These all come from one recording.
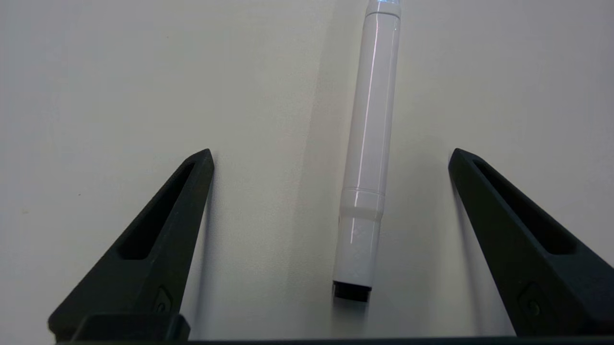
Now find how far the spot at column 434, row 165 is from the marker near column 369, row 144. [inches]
Just about 1.2 inches.
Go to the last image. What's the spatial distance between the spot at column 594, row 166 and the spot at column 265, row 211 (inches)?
It's about 5.4 inches.
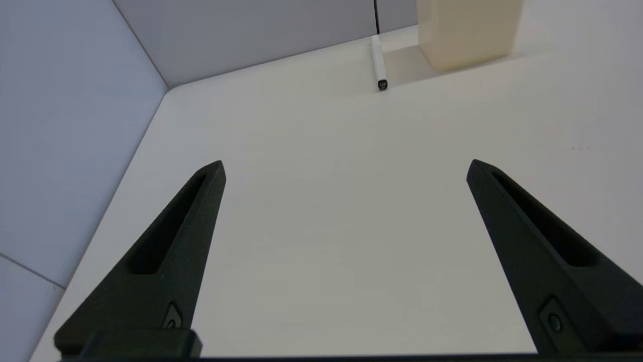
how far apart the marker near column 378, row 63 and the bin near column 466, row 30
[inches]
Around 4.9 inches, point to point.
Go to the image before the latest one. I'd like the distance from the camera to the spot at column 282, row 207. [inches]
Somewhere near 5.0 inches.
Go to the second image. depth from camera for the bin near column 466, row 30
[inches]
It's 16.0 inches away.
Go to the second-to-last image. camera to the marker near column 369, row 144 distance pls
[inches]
Somewhere near 4.9 inches.
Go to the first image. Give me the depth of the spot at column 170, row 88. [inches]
It's roughly 5.7 inches from the lens.
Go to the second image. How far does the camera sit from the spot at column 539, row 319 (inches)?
Maybe 3.2 inches.
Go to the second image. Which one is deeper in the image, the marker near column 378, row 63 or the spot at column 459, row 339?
Probably the marker near column 378, row 63.
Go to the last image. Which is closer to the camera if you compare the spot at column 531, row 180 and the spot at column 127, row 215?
The spot at column 531, row 180 is closer to the camera.
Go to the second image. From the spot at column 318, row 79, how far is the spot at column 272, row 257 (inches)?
Roughly 12.6 inches.
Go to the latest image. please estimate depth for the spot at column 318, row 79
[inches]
Roughly 20.4 inches.
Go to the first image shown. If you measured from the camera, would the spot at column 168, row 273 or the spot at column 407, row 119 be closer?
The spot at column 168, row 273 is the nearer one.
